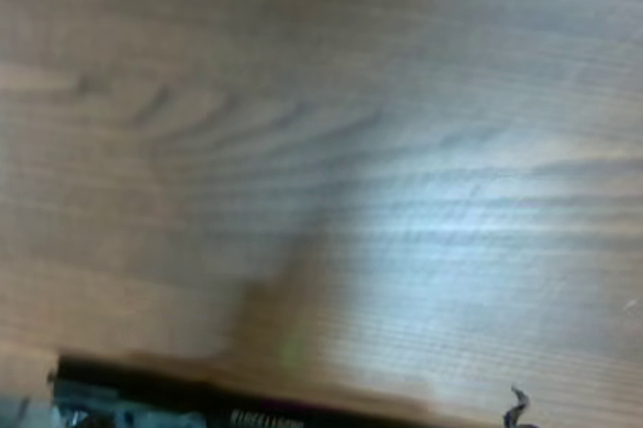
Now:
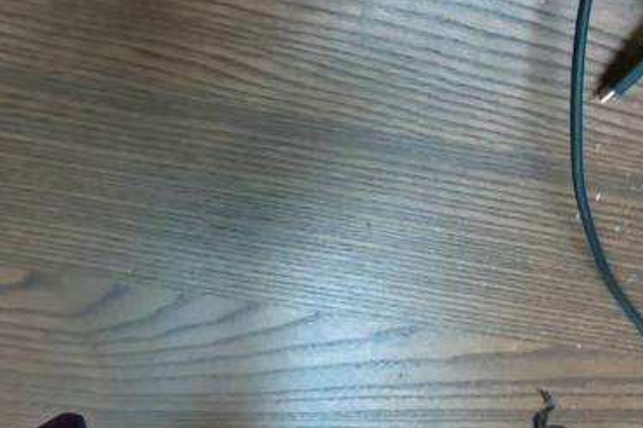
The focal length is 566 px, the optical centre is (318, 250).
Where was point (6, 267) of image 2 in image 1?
[59, 72]
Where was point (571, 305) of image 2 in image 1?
out of view
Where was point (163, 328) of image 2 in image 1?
[217, 135]
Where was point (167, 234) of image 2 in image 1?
[208, 21]
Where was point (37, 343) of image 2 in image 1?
[100, 156]
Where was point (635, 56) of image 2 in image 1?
out of view
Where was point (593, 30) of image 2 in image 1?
out of view
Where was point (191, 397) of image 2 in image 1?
[253, 215]
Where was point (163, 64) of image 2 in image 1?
out of view
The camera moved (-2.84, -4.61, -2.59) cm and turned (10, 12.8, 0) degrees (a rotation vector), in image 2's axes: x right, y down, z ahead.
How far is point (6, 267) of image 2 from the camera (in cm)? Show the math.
Match in image 1: (59, 72)
Lens distortion: small
Without the rotation = (59, 72) rotated by (-10, -12.8, 0) degrees = (-99, 159)
Disparity in y = 159 − 267 = -108 px
Pixels from centre = 159 − 250 = -91 px
Depth = (focal length × move down − pixels from centre × move ahead) / disparity = (566 × (-4.61) − (-91) × (-2.59)) / (-108) = (-2609.26 − 235.69) / (-108) = -2844.95 / (-108) = 26.3 cm
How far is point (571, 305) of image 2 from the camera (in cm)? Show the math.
Match in image 1: out of view, so can't triangulate
Estimated depth ≈ 26.9 cm
